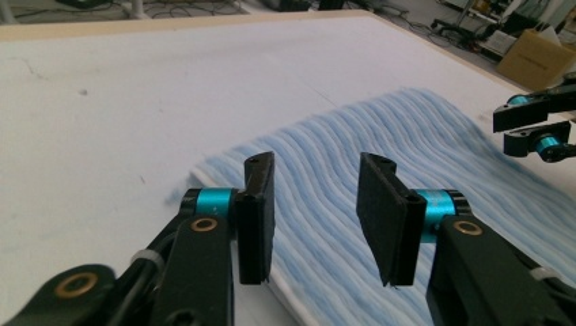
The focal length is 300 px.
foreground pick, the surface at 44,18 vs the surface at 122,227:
The surface at 122,227.
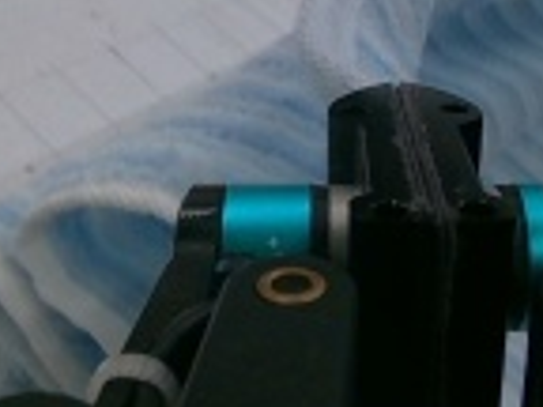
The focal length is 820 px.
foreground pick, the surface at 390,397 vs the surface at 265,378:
The surface at 265,378.
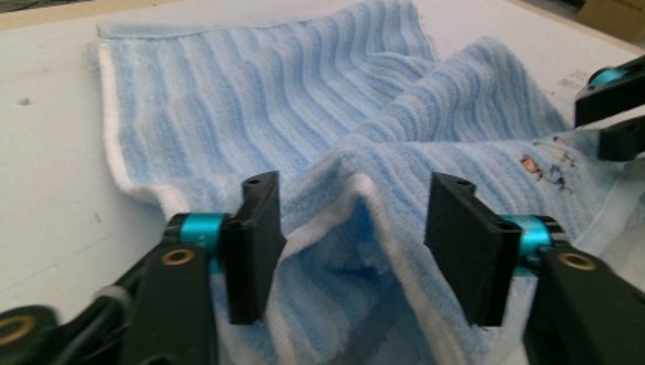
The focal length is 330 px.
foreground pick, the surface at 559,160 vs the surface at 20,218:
The surface at 20,218.
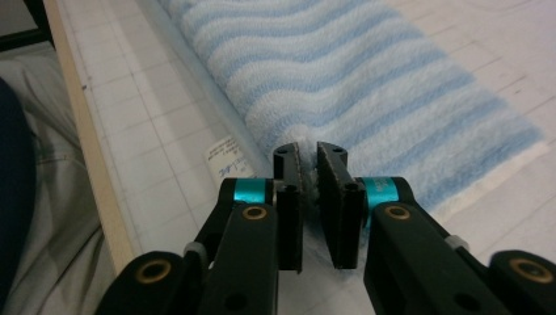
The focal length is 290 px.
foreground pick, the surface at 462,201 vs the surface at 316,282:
The surface at 316,282.
